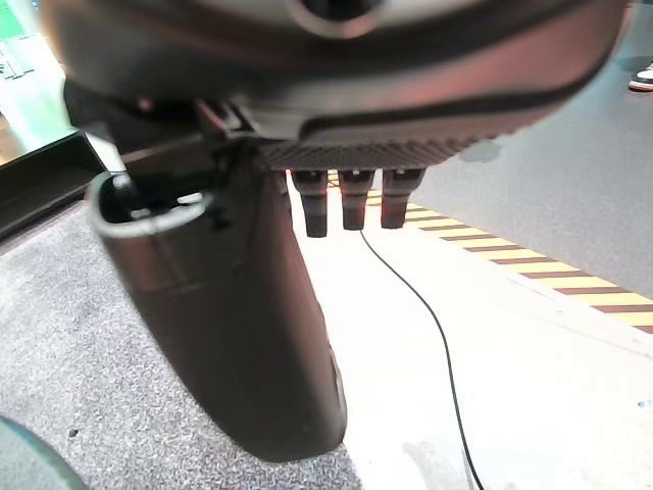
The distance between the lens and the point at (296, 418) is 8.1 cm.
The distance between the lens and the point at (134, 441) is 36.3 cm.
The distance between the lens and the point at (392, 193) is 13.3 cm.
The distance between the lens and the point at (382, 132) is 5.2 cm.
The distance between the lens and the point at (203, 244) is 5.1 cm.
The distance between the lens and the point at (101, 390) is 42.8 cm.
